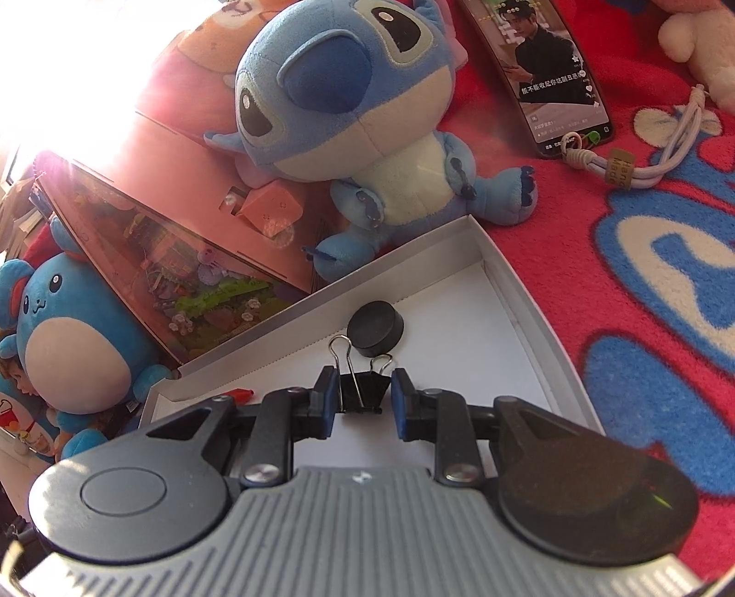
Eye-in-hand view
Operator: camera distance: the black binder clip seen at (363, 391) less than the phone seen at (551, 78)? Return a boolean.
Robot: True
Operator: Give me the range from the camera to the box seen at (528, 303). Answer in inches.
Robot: About 4.9 in.
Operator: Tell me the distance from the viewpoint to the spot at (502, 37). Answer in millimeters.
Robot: About 197 mm.
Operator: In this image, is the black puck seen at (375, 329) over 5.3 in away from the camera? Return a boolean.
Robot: True
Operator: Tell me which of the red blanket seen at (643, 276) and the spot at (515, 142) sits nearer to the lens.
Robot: The red blanket seen at (643, 276).
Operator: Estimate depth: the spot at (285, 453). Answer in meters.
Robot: About 0.065 m.
